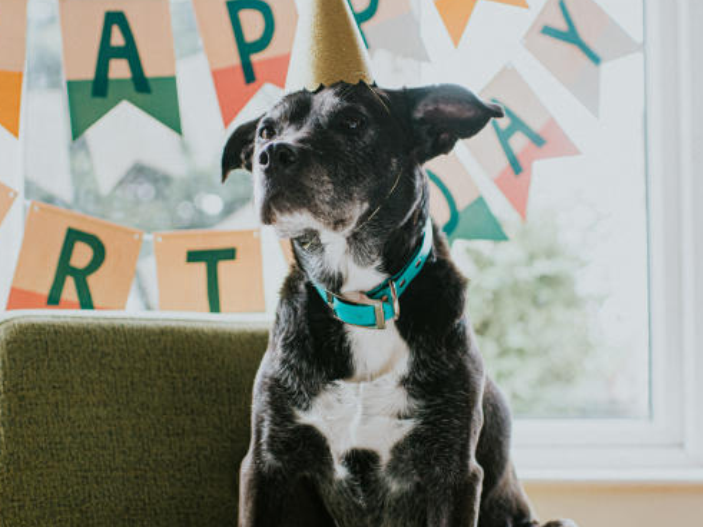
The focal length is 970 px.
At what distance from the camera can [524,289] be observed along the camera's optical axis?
2.07 meters

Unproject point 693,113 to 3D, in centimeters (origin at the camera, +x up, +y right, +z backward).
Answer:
(31, 70, -200)

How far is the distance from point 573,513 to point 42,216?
109cm

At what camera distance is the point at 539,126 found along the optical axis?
1873mm

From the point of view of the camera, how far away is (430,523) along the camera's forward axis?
1.10 metres

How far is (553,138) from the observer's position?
187 centimetres

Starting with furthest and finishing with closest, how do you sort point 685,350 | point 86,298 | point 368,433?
point 685,350 > point 86,298 > point 368,433

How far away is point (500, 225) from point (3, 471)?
1081mm

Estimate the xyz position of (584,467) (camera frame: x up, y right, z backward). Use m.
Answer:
(-0.41, 0.47, -1.96)

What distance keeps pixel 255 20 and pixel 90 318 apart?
2.38 feet

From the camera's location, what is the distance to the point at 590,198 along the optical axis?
2.08 meters

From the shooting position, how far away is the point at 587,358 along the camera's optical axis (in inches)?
80.8

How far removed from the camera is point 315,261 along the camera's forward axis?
114 cm

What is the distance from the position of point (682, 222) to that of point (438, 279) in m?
1.03

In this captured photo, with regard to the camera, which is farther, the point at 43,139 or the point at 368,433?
the point at 43,139

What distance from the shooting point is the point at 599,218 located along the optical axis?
6.81 ft

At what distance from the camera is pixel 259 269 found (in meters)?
1.76

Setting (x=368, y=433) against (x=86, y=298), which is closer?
(x=368, y=433)

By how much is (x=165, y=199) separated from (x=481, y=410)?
96cm

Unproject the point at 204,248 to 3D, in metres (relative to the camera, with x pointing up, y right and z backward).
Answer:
(0.03, -0.27, -1.75)

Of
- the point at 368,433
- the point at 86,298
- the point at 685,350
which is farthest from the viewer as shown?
the point at 685,350

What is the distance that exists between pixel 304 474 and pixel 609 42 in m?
1.16
